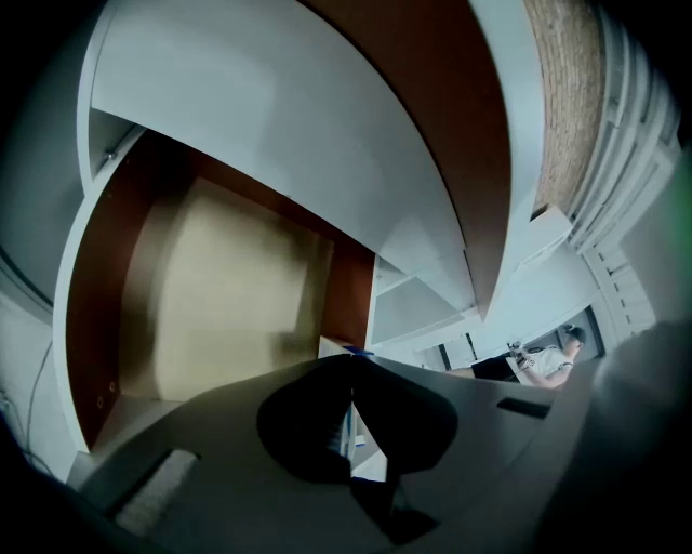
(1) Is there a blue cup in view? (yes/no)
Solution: no
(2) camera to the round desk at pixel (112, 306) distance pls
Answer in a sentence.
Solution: This photo doesn't show any round desk.
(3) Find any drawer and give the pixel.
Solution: (228, 293)
